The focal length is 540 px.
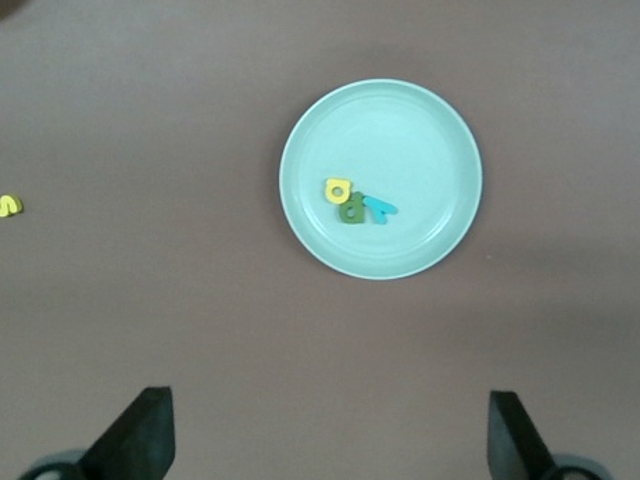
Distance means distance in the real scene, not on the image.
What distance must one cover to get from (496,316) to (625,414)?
19.2 centimetres

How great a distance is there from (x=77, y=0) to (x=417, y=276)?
43.6cm

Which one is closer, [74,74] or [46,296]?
[74,74]

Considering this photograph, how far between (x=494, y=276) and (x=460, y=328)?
0.222ft

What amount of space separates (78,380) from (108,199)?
8.22 inches

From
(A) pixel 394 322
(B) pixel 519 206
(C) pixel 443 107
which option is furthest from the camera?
(A) pixel 394 322

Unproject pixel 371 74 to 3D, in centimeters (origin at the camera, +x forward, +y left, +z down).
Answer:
(52.3, -5.1, -16.5)

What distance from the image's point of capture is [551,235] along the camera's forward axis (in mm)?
546

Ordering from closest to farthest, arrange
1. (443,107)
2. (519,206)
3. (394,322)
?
(443,107), (519,206), (394,322)

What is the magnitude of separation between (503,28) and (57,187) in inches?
18.86

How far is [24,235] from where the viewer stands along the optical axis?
0.59 m

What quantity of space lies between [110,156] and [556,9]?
47.0 cm

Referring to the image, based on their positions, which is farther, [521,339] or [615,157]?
[521,339]

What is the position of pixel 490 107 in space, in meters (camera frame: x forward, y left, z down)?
(0.521, -0.172, -0.134)

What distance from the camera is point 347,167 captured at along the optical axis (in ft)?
1.77

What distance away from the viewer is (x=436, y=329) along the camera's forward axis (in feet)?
1.90

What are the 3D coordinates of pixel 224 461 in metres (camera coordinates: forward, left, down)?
(0.636, 0.107, 0.250)

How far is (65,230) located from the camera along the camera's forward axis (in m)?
0.58

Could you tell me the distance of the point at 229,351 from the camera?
0.60m

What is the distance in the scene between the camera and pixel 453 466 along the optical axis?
0.61m

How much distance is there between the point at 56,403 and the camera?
633 mm

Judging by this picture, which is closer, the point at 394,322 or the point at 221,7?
the point at 221,7

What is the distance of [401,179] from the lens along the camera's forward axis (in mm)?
539
